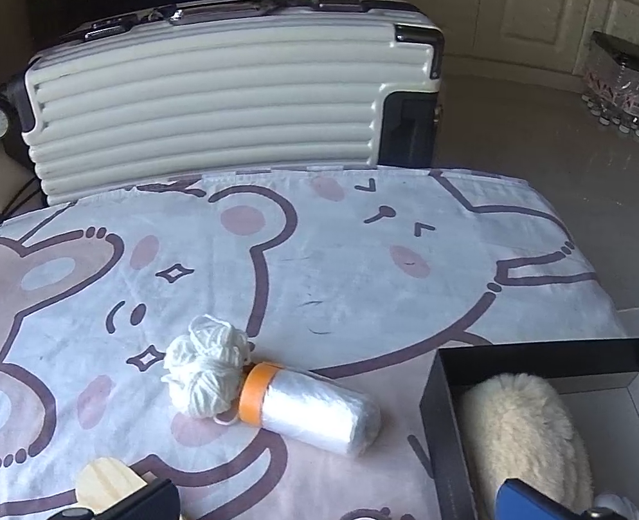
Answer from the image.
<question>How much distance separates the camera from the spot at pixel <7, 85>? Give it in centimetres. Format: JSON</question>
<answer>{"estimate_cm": 43.7}</answer>
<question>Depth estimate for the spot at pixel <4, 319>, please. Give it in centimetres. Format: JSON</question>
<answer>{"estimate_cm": 41.4}</answer>
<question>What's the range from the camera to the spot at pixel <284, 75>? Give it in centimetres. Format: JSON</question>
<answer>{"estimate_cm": 48.8}</answer>
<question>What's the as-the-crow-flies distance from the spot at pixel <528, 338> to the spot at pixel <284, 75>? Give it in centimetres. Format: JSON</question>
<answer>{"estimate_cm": 35.5}</answer>
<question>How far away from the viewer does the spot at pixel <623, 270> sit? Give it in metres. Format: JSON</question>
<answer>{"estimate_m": 0.721}</answer>
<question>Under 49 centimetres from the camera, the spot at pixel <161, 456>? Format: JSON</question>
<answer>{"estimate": true}</answer>
